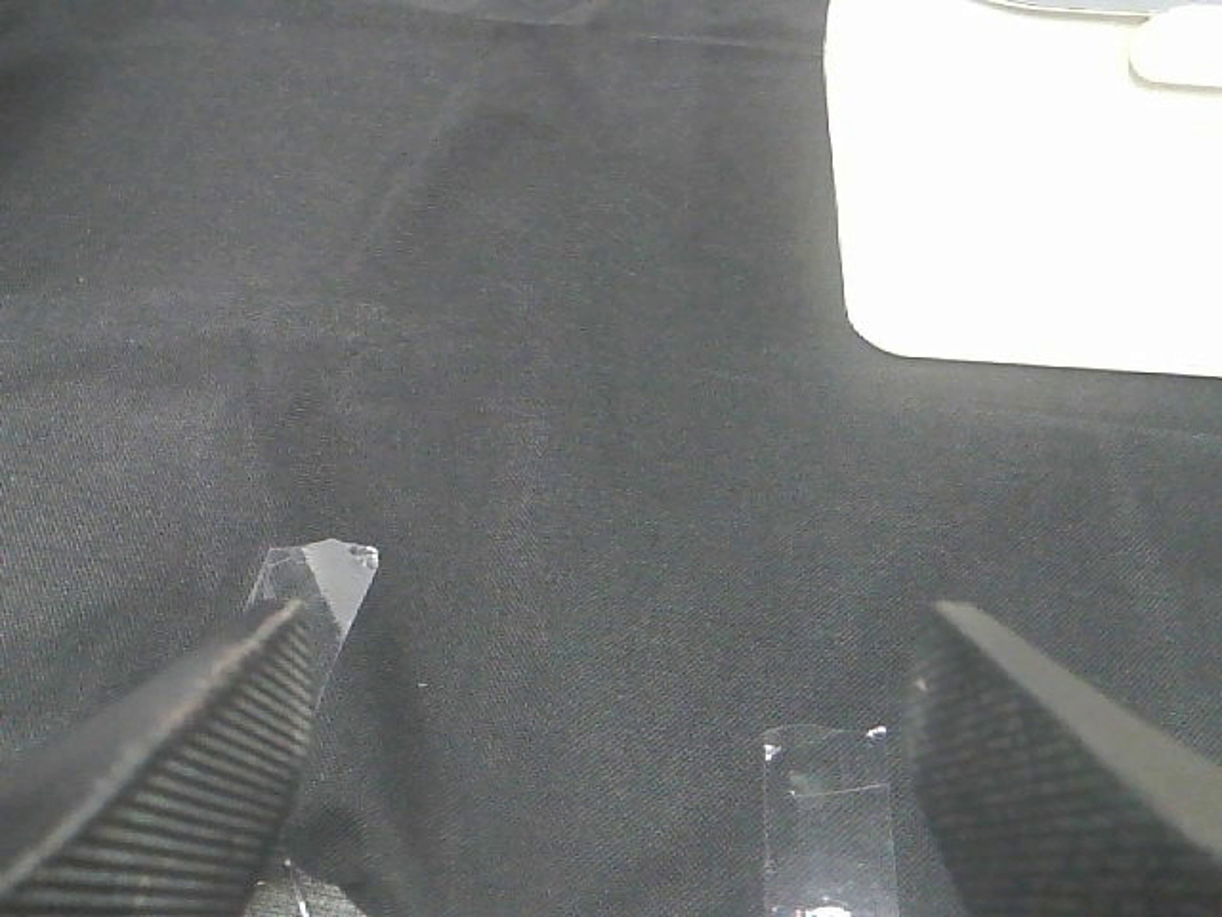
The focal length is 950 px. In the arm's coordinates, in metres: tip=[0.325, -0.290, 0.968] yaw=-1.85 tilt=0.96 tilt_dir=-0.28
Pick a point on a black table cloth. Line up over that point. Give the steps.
Black table cloth: pixel (573, 346)
Where the gripper would land: below the image
Gap right in the image ≈ -0.010 m
Gap up in the image ≈ 0.273 m
Image right, in the arm's axes = (cos(yaw), sin(yaw)) = (cos(-1.85), sin(-1.85)) = (-0.276, -0.961)
Image up, in the arm's axes = (-sin(yaw), cos(yaw)) = (0.961, -0.276)
Move = gap right · image right + gap up · image up = -0.010 · (-0.276, -0.961) + 0.273 · (0.961, -0.276) = (0.265, -0.066) m
Goal = tip + move = (0.325, -0.290) + (0.265, -0.066) = (0.590, -0.356) m
Length of the move = √(0.265² + (-0.066)²) = 0.273 m
Lined up to begin with (within 0.02 m)? 0.273 ≥ 0.02, so no
